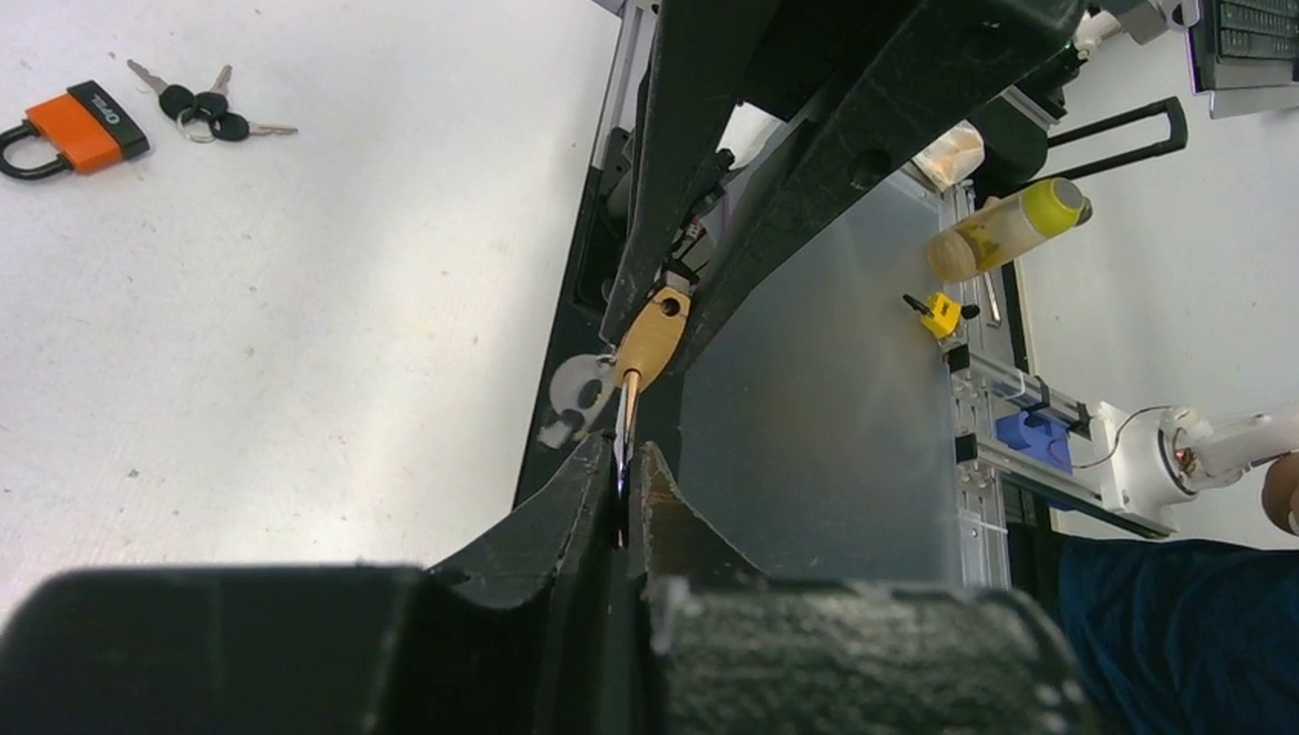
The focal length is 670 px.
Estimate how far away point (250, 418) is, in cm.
41.1
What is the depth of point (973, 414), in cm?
79.7
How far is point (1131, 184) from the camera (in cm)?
223.6
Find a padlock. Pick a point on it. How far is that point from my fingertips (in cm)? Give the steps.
Where the fingertips would meet: pixel (622, 451), depth ≈ 14.9 cm
Padlock: pixel (78, 121), depth ≈ 39.3 cm
Forward = object depth − fingertip depth = 39.3 − 14.9 = 24.4 cm
Right of the fingertips ≈ -33.5 cm
Down from the fingertips ≈ -16.9 cm
Total distance = √(forward² + right² + down²) = √(24.4² + (-33.5)² + (-16.9)²) = 44.8 cm
